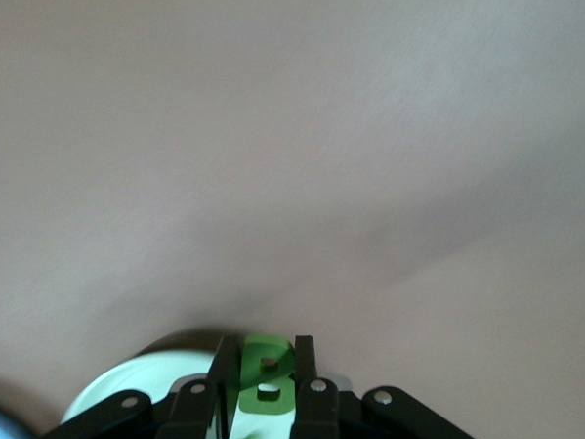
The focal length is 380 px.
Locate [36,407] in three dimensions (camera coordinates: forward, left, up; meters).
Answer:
(0.299, 0.204, -0.149)

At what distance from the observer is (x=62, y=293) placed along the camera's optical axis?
28.2cm

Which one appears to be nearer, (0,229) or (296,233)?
(296,233)

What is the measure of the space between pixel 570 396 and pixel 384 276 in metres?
0.149

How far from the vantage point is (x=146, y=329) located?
0.279 metres

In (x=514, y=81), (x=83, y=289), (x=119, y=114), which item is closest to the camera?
(x=514, y=81)

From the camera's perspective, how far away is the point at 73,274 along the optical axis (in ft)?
0.915

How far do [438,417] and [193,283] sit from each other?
0.201 m

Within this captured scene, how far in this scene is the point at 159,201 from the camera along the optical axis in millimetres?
263

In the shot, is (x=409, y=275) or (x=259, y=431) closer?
(x=409, y=275)

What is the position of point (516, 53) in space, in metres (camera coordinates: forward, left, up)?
(0.225, -0.135, 0.100)

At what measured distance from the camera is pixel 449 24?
0.227 meters

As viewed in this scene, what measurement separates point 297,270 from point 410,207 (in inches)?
3.39

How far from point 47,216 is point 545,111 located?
0.343 m

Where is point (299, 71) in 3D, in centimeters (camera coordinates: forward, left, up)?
(24.1, -0.4, 9.4)

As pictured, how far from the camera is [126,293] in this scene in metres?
0.276

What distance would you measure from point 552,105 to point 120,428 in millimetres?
271

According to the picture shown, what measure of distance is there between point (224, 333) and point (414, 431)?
198mm

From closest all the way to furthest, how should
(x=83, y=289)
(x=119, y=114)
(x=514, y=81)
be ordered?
(x=514, y=81), (x=119, y=114), (x=83, y=289)

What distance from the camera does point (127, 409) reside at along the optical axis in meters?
0.105

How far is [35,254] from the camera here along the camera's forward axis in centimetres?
28.0

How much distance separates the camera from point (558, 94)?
22.6 centimetres
